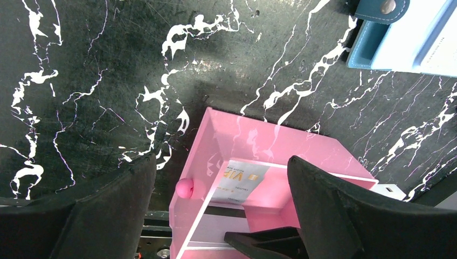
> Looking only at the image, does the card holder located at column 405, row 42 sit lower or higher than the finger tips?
higher
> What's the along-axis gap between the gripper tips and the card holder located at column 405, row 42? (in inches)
~4.4in
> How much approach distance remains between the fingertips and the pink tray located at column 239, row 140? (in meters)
~0.036m
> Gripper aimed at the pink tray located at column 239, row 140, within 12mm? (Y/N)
N
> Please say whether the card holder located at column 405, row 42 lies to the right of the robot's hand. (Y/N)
Y
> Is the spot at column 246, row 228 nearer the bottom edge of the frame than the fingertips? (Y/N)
Y
